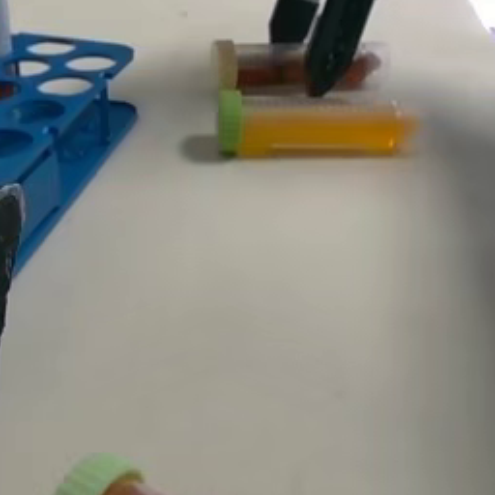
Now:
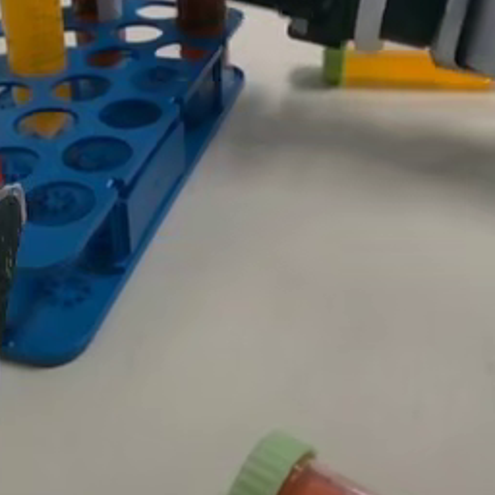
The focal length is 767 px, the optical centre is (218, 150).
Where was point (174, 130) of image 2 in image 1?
[46, 160]
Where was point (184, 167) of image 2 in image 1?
[61, 198]
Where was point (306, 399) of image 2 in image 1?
[153, 426]
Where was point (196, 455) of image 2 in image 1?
[31, 484]
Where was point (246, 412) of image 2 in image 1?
[90, 440]
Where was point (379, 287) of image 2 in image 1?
[243, 314]
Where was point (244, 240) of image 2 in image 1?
[114, 271]
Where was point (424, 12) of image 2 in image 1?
moved
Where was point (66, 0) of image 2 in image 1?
out of view
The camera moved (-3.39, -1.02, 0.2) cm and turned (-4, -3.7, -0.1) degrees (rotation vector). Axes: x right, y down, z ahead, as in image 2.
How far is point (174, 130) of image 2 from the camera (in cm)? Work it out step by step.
In image 1: (46, 160)
Lens distortion: small
Corrected for the turn = (46, 160) rotated by (4, 3.7, 0.1) degrees = (97, 106)
Parallax in x = 97 - 174 = -77 px
Pixels from centre = 97 - 218 = -121 px
Depth = (focal length × move right - pixels from centre × move ahead) / parallax = (767 × (-3.39) - (-121) × 0.2) / (-77) = (-2600.13 - (-24.2)) / (-77) = -2575.93 / (-77) = 33.5 cm
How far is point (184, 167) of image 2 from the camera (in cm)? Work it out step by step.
In image 1: (61, 198)
Lens distortion: small
Corrected for the turn = (61, 198) rotated by (4, 3.7, 0.1) degrees = (112, 144)
Parallax in x = 112 - 184 = -72 px
Pixels from centre = 112 - 218 = -106 px
Depth = (focal length × move right - pixels from centre × move ahead) / parallax = (767 × (-3.39) - (-106) × 0.2) / (-72) = (-2600.13 - (-21.2)) / (-72) = -2578.93 / (-72) = 35.8 cm
